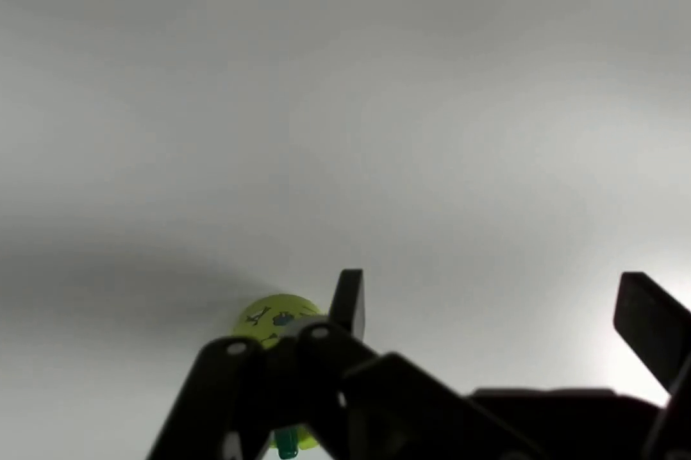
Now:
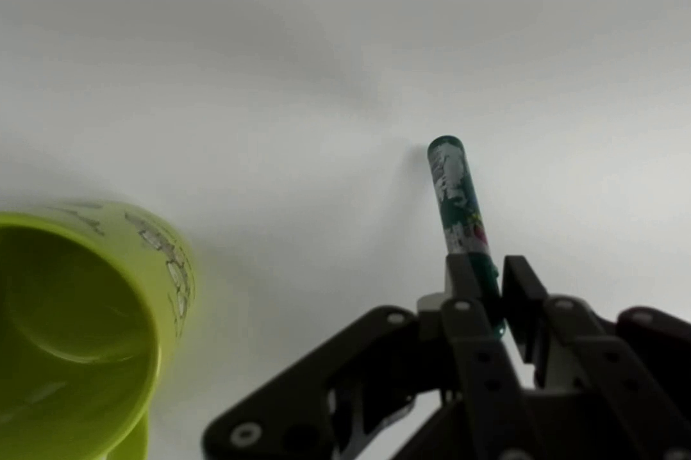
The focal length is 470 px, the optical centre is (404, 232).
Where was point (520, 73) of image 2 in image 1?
[505, 193]
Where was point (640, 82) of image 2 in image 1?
[584, 183]
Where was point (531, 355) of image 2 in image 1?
on the gripper
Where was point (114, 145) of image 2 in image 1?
[281, 272]
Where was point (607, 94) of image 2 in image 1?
[562, 195]
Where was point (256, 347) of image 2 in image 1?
hidden
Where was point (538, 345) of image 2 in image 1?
on the gripper
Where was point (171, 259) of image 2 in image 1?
hidden
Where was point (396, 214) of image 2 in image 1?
[431, 282]
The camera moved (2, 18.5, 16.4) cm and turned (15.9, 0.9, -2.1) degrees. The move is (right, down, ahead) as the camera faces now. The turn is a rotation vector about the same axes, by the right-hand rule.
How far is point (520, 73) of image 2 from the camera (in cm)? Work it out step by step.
In image 1: (505, 193)
Lens distortion: small
Without the rotation = (505, 193) rotated by (-15.9, -0.9, 2.1) degrees = (498, 328)
Disparity in y = 328 − 73 = 255 px
Pixels from centre = 328 − 232 = 96 px
Depth = (focal length × move down − pixels from centre × move ahead) / disparity = (470 × 18.5 − 96 × 16.4) / 255 = (8695 − 1574.4) / 255 = 7120.6 / 255 = 27.9 cm
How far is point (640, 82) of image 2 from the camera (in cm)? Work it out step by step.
In image 1: (584, 183)
Lens distortion: small
Without the rotation = (584, 183) rotated by (-15.9, -0.9, 2.1) degrees = (577, 321)
Disparity in y = 321 − 82 = 239 px
Pixels from centre = 321 − 232 = 89 px
Depth = (focal length × move down − pixels from centre × move ahead) / disparity = (470 × 18.5 − 89 × 16.4) / 239 = (8695 − 1459.6) / 239 = 7235.4 / 239 = 30.3 cm
